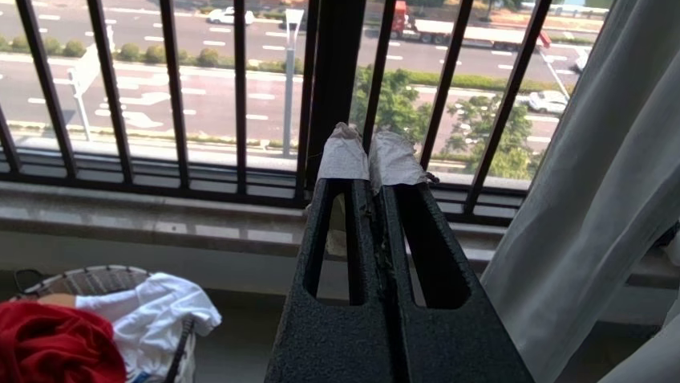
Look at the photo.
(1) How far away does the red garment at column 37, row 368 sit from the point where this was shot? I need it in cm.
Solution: 77.8
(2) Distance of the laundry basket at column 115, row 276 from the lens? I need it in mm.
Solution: 1001
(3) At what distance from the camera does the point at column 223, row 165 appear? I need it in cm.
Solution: 120.6
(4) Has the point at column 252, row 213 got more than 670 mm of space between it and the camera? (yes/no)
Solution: Yes.
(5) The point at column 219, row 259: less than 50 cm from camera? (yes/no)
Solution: No.
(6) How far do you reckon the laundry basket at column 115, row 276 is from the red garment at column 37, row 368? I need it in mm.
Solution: 246
